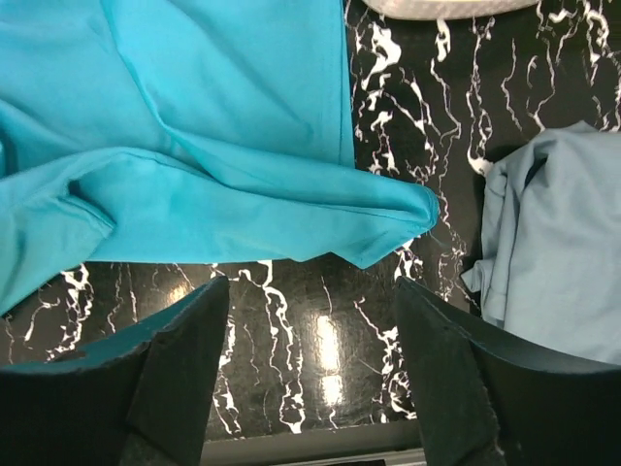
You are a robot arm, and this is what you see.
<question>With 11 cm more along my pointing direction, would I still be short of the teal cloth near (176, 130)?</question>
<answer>Yes</answer>
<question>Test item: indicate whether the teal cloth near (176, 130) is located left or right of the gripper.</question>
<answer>Left</answer>
